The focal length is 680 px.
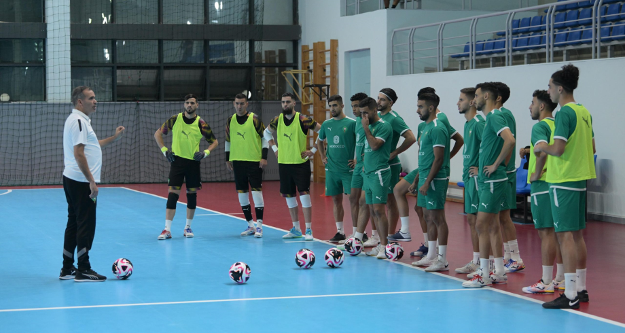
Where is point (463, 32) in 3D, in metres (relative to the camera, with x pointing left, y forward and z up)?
(-3.74, 16.73, 3.30)

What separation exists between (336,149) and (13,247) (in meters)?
4.48

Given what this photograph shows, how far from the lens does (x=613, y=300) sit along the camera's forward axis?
6.01 m

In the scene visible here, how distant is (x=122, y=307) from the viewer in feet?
18.9

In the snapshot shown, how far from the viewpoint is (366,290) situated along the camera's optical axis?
6.45 metres

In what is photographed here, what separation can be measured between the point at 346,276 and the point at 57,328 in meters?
3.01

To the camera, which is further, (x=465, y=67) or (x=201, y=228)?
(x=465, y=67)

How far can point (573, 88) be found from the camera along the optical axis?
224 inches

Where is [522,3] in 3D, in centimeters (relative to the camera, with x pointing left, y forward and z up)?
(-549, 1773, 426)

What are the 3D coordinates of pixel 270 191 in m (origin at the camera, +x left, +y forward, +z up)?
(1.08, 17.56, -0.64)

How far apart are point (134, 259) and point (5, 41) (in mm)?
14056

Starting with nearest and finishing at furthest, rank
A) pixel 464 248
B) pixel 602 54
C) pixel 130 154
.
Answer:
1. pixel 464 248
2. pixel 602 54
3. pixel 130 154

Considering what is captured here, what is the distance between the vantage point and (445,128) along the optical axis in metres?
7.24

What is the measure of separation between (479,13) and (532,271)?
1098 cm

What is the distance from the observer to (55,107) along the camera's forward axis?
63.3ft

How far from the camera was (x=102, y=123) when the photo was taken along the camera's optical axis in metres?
19.8

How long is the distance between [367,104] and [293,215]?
262 cm

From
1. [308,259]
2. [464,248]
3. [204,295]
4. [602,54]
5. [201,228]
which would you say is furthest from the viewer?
[602,54]

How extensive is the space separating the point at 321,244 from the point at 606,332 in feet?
15.2

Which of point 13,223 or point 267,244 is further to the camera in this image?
point 13,223

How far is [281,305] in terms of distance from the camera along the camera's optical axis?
5.86m

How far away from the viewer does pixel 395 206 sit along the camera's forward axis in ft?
27.9
